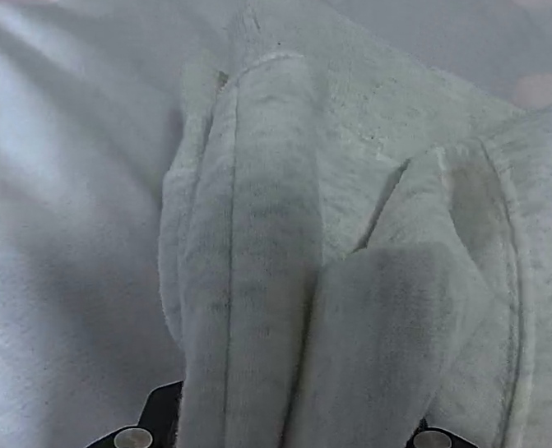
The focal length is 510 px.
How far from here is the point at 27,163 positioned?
0.20 meters

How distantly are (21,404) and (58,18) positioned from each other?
194mm

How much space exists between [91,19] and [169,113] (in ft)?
0.26

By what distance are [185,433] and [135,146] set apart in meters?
0.15

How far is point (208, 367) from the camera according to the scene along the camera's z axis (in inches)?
3.66

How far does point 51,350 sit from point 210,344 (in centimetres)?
10.6

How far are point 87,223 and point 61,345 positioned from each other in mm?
50

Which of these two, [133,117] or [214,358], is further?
[133,117]

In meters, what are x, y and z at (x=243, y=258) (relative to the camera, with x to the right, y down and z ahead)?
(-0.006, 0.007, 0.101)

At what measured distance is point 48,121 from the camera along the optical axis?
211mm

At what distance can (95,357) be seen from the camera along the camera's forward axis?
0.17 m

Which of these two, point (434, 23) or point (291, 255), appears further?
point (434, 23)

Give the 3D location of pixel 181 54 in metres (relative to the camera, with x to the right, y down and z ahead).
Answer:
(-0.047, -0.083, 0.239)

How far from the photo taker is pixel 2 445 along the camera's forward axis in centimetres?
15.2

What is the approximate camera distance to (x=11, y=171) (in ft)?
0.65

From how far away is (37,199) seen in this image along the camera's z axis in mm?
195

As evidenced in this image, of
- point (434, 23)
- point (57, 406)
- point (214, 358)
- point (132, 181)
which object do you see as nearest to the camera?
point (214, 358)

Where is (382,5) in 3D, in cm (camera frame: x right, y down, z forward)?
(6.4, -13.1, 28.1)

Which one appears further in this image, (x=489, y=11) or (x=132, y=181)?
(x=489, y=11)

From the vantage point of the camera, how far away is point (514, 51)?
0.943ft

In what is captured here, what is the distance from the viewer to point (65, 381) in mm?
167

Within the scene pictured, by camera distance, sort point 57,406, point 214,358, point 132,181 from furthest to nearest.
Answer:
point 132,181 > point 57,406 > point 214,358

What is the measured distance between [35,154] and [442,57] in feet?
0.73
